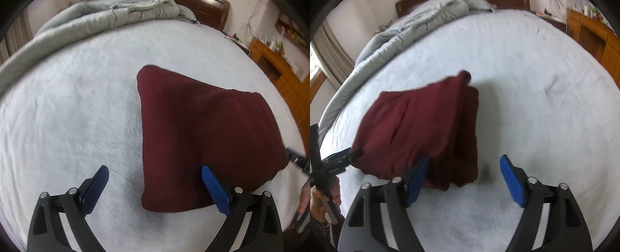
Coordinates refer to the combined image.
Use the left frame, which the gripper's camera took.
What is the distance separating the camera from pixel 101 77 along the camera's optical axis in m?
0.25

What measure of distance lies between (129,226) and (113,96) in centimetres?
22.4

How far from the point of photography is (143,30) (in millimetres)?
483

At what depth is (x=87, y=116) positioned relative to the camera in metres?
0.19

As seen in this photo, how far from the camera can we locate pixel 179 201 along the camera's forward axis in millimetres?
115

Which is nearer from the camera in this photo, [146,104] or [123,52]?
[146,104]

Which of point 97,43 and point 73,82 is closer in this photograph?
point 73,82

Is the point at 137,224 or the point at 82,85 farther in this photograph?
the point at 82,85

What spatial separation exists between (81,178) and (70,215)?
11.2 centimetres

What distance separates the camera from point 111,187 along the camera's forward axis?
139mm

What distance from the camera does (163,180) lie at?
0.408 feet

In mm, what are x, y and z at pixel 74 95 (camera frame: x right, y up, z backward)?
(-174, 78, -206)

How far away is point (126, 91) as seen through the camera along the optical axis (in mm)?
233

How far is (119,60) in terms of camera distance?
296 millimetres

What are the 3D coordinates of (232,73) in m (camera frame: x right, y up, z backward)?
(0.323, 0.240, -0.365)

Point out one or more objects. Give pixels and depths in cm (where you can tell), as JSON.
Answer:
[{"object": "pale bed sheet", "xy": [68, 116], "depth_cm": 18.1}, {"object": "dark headboard", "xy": [209, 9]}, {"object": "dark red pants", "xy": [203, 135], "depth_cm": 13.8}, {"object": "rumpled grey quilt", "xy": [96, 19]}]

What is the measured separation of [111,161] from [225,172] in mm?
149

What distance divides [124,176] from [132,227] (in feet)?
0.24
